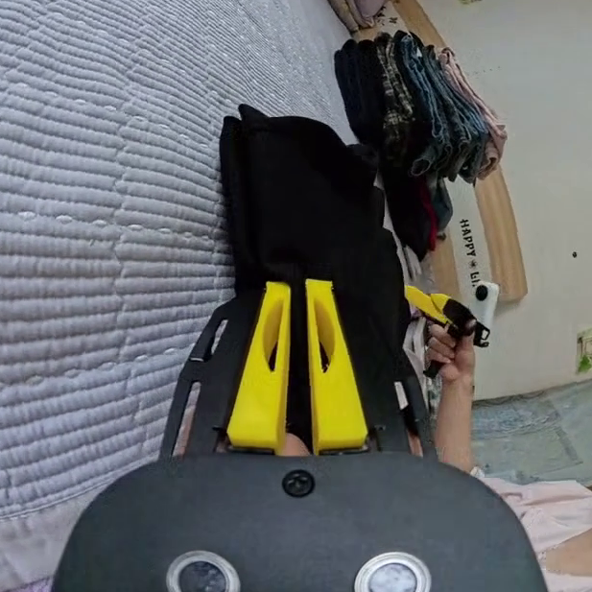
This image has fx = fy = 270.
What depth would a depth sensor at the camera report for the spot at pixel (167, 344) in metres? Just the number.
0.148

Order the spot at pixel (112, 457) and the spot at pixel (149, 192) by distance to the camera: which is closest?
spot at pixel (112, 457)

distance from camera to the spot at pixel (410, 240) in metres? Just the number.
1.017

I need to know if the spot at pixel (171, 367) is closer than 0.4 metres to the camera. Reply YES or NO.
YES

For this image, determine the depth of the spot at pixel (357, 85). [metres] Just the number.
0.633

what is distance of the spot at pixel (215, 264) to the camera
[metres] Just the number.
0.188

